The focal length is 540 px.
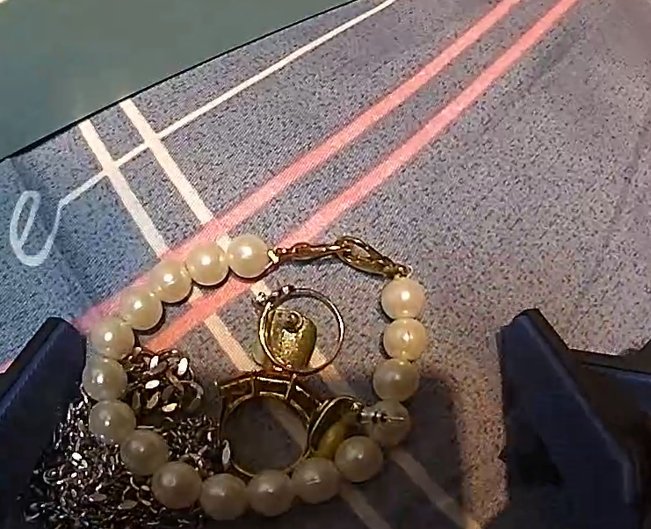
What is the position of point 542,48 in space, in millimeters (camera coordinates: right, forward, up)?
(71, 153, 66)

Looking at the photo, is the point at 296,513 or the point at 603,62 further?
the point at 603,62

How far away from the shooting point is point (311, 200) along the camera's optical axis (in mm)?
131

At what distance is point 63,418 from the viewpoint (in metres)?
0.098

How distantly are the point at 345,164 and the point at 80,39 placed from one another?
73 millimetres

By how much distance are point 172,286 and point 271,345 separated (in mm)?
26

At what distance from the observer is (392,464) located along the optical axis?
0.109 meters

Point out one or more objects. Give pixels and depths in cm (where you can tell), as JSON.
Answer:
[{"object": "silver chain", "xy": [100, 489]}, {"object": "pearl bracelet", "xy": [205, 489]}, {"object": "blue bedsheet", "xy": [600, 100], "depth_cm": 14.7}]

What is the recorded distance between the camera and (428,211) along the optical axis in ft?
0.436

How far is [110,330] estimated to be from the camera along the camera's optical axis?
0.110 meters

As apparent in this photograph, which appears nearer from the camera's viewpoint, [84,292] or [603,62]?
[84,292]

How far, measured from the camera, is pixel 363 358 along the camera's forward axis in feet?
0.390

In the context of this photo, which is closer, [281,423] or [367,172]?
[281,423]

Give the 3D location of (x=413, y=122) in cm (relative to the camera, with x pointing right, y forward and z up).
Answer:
(2.4, 14.2, 3.8)

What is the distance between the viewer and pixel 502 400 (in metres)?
0.115

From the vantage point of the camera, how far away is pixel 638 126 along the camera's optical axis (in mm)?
144

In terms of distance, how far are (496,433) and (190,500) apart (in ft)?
0.214
